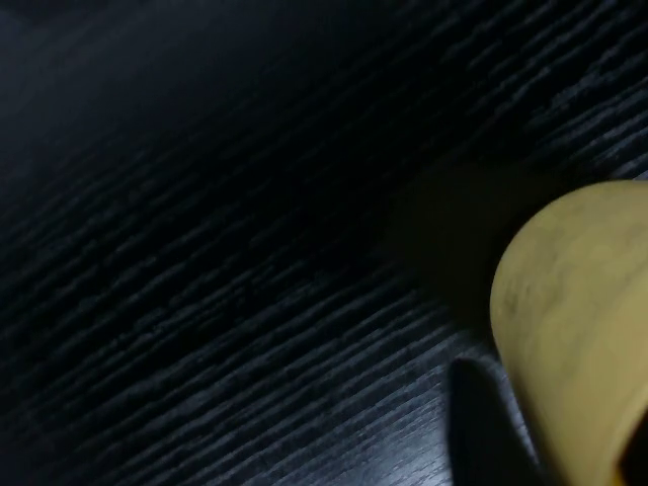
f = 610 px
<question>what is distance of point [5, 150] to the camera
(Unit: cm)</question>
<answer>17 centimetres</answer>
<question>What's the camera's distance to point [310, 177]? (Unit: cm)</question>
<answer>17 centimetres</answer>
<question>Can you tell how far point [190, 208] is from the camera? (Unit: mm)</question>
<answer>173 millimetres</answer>
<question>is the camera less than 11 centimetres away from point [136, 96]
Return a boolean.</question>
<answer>False</answer>
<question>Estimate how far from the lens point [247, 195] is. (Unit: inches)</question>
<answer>7 inches</answer>
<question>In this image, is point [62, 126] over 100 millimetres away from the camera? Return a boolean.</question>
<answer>True</answer>
